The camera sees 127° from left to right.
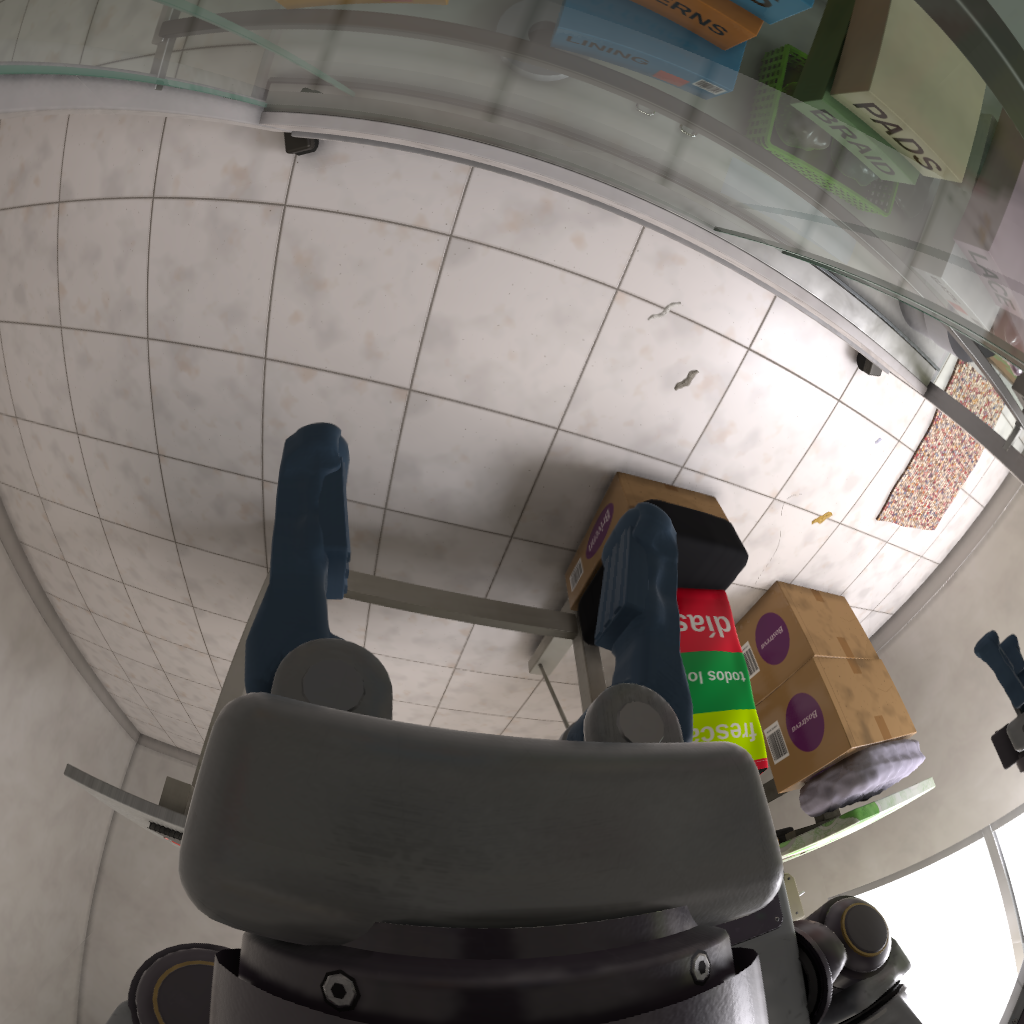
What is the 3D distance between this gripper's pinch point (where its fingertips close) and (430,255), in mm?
716

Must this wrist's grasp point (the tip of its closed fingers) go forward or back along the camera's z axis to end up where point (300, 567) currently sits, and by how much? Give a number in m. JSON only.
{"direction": "back", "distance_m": 0.047}

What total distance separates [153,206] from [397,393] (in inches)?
25.43

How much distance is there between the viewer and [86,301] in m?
0.627

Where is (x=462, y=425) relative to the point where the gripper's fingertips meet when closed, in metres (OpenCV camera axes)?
(-0.090, -0.165, 0.772)

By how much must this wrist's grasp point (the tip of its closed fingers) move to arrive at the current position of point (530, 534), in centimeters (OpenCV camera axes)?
(5.0, 5.7, 95.7)

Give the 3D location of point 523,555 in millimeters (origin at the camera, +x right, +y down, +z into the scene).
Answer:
(28, 106, 1122)

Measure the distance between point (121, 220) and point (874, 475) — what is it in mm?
1880

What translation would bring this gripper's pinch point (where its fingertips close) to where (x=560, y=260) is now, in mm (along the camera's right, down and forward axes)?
(89, -419, 576)

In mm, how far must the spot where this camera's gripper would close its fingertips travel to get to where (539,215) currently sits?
713

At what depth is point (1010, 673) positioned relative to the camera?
190mm

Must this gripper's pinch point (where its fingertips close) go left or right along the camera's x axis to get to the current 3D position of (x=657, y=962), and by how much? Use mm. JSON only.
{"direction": "right", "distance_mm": 20}

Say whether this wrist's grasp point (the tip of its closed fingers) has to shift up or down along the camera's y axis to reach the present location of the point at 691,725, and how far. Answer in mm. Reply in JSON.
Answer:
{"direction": "down", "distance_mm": 45}

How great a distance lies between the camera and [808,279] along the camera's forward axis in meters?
0.504

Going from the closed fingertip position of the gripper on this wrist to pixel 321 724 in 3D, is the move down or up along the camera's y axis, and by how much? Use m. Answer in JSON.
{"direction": "down", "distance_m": 0.027}

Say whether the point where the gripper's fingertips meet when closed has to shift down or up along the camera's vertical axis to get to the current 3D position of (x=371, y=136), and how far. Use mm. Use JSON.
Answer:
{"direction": "up", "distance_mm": 453}

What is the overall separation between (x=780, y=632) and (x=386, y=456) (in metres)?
1.166

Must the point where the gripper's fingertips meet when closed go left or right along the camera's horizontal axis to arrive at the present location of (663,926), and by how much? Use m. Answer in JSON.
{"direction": "right", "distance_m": 0.022}

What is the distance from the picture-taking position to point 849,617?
48.41 inches

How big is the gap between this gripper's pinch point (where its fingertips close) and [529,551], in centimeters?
99.8
